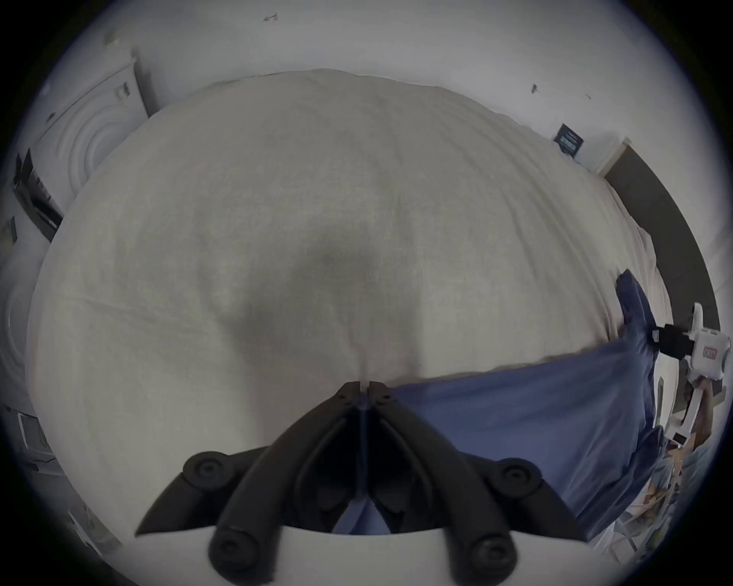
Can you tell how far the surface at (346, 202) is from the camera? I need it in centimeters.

approximately 16.5 cm

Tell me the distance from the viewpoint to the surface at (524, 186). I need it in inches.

approximately 9.1 in

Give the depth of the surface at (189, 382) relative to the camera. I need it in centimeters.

approximately 9.6 cm

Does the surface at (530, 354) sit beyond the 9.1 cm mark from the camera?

yes

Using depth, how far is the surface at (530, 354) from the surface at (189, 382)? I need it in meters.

approximately 0.239 m

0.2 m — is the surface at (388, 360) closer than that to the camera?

yes

